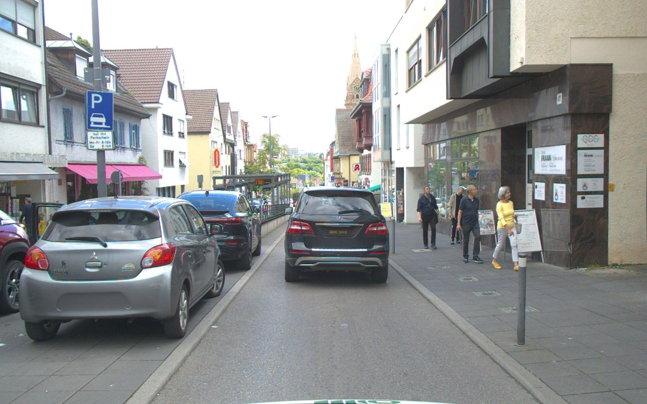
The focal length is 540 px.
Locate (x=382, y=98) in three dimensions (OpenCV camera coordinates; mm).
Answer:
(3301, -5873, 33385)

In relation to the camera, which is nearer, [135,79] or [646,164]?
[646,164]

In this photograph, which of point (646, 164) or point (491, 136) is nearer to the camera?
point (646, 164)

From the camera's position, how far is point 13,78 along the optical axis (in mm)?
22360

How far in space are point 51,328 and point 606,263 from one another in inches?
369

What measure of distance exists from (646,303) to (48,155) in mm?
22752

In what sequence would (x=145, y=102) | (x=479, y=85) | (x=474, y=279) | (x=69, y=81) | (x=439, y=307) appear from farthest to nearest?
(x=145, y=102) → (x=69, y=81) → (x=479, y=85) → (x=474, y=279) → (x=439, y=307)

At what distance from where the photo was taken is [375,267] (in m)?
10.1

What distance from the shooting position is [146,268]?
5.50 metres

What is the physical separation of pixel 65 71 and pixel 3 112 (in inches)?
255

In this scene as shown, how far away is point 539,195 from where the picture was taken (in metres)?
11.7

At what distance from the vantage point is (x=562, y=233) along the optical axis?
1139 centimetres

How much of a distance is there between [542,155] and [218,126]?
58.6m

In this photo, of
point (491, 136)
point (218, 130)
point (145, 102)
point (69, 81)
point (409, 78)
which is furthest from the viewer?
point (218, 130)

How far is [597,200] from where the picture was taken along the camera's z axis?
1031cm

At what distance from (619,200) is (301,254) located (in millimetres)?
6121

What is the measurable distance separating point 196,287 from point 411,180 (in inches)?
913

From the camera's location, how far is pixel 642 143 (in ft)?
33.6

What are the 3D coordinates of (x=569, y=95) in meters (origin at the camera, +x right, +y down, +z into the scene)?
(4.49, -1.83, 10.14)

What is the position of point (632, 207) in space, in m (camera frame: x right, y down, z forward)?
(5.76, 0.15, 10.32)

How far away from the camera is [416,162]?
26431mm

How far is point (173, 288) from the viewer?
5.51 metres

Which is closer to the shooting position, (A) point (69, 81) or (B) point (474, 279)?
(B) point (474, 279)
